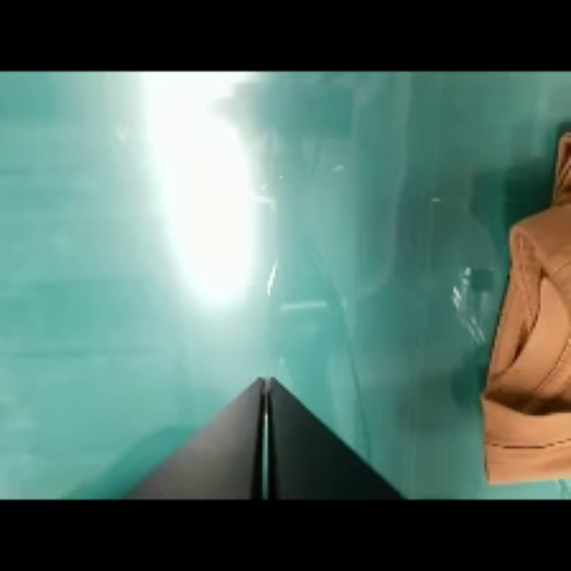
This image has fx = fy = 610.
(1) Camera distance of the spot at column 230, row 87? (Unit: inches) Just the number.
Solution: 11.7
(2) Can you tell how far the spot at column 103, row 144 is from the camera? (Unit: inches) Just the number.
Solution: 12.3
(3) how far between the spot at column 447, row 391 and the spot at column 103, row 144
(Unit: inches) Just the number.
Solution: 9.6
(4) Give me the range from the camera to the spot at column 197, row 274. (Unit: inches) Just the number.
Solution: 13.5
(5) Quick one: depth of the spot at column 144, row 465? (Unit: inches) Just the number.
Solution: 16.1
